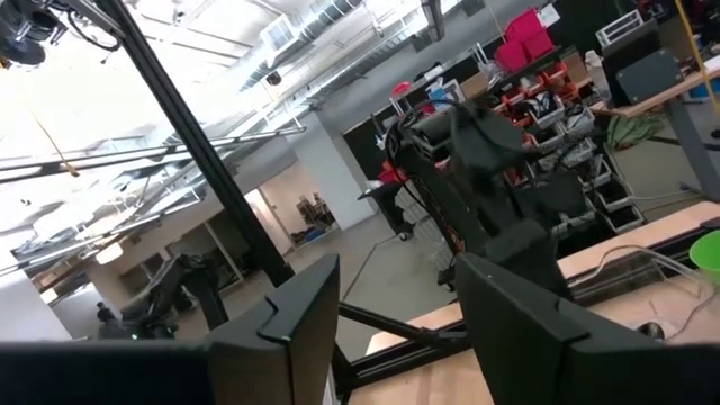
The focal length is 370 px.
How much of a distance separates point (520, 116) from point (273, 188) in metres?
4.097

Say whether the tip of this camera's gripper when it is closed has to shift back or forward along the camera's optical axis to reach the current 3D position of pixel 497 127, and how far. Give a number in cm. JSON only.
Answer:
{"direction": "forward", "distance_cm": 25.6}

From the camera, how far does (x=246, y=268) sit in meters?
5.080

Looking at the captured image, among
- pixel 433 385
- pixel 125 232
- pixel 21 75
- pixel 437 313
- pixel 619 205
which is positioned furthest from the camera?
pixel 125 232

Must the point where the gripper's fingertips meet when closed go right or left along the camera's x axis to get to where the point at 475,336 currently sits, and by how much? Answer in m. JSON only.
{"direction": "right", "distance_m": 0.018}

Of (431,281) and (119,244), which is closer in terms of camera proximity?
(431,281)

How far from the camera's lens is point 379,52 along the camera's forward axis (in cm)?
463.6

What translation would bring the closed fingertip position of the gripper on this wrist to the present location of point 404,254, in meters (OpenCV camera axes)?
(0.462, 0.531, 3.929)

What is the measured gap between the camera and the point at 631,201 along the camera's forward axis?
196.1cm

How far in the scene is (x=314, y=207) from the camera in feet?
18.074

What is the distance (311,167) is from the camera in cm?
549.9

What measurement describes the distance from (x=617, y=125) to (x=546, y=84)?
2.179 metres

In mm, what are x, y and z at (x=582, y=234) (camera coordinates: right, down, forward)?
(1249, 166, 2050)

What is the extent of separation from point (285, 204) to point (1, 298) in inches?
137.25

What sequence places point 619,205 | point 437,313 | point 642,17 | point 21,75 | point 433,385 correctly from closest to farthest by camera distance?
point 433,385, point 437,313, point 619,205, point 21,75, point 642,17

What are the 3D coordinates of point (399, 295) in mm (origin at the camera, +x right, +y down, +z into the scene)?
(327, 770, 3113)

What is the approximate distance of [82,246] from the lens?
15.482 ft

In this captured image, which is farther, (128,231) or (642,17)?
(128,231)

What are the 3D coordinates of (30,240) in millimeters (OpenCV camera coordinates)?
(-4055, 429, 4423)

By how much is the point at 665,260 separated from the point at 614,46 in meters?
1.711

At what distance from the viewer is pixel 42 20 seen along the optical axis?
84.36 inches

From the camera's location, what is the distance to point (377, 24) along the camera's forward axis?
416.9 cm

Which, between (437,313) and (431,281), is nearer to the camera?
(437,313)

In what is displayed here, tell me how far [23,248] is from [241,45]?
3.692 metres

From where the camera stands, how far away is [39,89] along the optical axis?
2754mm

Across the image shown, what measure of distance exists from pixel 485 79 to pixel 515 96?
0.211m

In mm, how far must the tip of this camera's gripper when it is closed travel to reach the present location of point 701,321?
556
